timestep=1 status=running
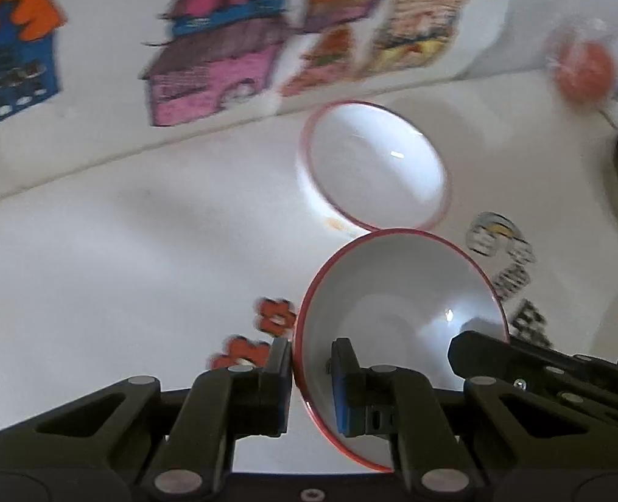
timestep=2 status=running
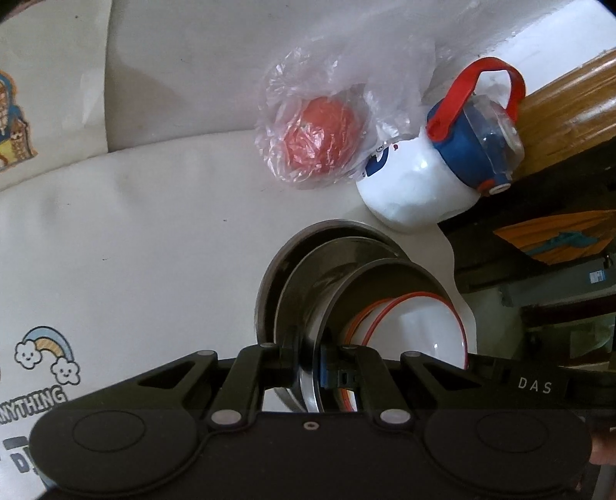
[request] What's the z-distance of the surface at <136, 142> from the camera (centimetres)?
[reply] 18.4 centimetres
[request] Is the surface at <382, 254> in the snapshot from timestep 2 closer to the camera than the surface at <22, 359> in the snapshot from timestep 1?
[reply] no
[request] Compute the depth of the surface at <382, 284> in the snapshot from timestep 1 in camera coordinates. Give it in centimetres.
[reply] 18.5 centimetres
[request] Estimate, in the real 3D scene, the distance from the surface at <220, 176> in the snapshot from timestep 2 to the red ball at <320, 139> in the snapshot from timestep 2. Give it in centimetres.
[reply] 8.4 centimetres
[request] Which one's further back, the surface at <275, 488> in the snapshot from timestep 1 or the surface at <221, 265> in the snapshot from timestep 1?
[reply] the surface at <221, 265> in the snapshot from timestep 1
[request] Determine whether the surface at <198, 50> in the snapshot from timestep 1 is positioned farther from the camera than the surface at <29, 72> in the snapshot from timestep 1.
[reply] yes
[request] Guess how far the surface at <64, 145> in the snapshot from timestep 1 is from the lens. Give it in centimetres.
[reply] 20.1 centimetres
